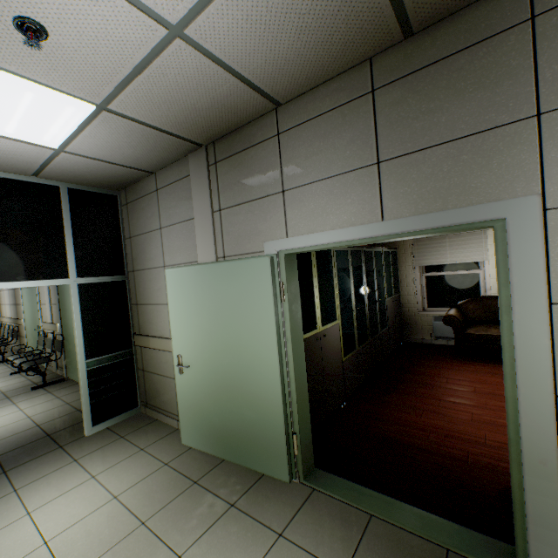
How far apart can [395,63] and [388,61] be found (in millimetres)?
53

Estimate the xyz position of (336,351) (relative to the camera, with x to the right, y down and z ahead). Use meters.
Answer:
(0.75, 0.96, 3.68)

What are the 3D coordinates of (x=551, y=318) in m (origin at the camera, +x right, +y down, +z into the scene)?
(1.43, 0.21, 1.46)

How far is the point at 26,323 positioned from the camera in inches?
312

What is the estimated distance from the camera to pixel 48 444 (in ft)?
11.5

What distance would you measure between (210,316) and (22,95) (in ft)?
7.16

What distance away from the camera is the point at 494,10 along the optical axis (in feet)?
4.95

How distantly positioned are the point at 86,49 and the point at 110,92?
0.39 meters

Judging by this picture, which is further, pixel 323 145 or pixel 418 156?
pixel 323 145

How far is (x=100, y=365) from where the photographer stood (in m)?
3.80

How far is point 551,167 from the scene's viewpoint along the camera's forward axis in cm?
142

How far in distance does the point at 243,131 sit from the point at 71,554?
3639 millimetres

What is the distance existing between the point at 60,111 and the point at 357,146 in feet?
7.49

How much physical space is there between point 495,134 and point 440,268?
5330mm

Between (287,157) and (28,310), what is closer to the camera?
(287,157)

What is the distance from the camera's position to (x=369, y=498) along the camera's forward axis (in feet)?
7.38

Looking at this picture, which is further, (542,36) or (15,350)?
(15,350)

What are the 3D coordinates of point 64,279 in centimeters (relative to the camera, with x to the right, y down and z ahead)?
(-270, 1, 352)

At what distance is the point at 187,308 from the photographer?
3.02 meters

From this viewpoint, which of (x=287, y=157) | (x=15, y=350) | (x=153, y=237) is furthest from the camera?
(x=15, y=350)

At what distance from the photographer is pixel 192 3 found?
1.40 metres

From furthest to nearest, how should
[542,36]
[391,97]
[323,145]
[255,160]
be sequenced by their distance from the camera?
[255,160]
[323,145]
[391,97]
[542,36]

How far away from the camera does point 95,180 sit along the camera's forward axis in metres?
3.59
